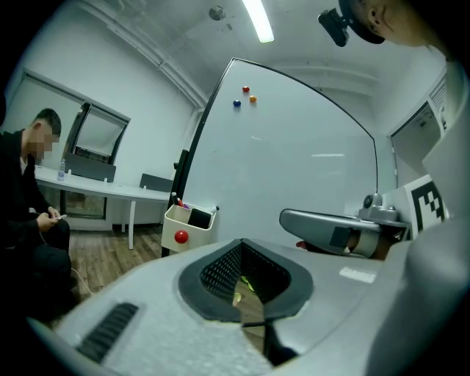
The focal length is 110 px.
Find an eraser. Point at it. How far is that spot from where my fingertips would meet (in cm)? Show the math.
Where the fingertips would meet: at (244, 237), depth ≈ 11.0 cm
Eraser: at (200, 217), depth ≈ 25.5 cm
Forward = object depth − fingertip depth = 25.5 − 11.0 = 14.5 cm
Right of the fingertips ≈ -9.7 cm
Down from the fingertips ≈ 2.1 cm
Total distance = √(forward² + right² + down²) = √(14.5² + (-9.7)² + 2.1²) = 17.6 cm
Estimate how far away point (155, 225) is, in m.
1.868
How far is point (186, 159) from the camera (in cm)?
33.7
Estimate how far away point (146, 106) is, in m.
1.277
